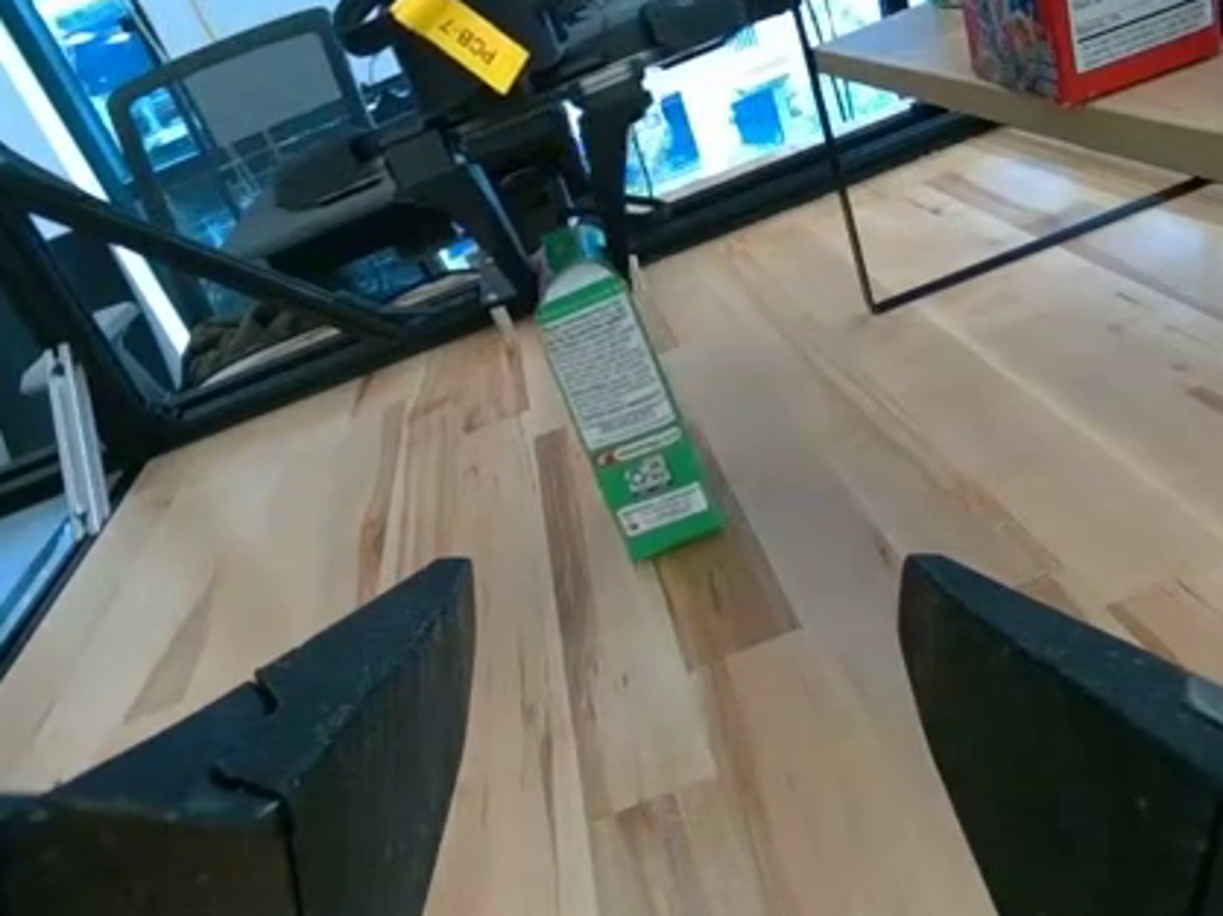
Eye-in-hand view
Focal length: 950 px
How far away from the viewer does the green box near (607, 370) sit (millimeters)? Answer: Its depth is about 362 millimeters.
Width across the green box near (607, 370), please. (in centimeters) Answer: The green box near (607, 370): about 3.8 centimeters.
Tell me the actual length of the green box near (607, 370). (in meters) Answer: around 0.138 meters
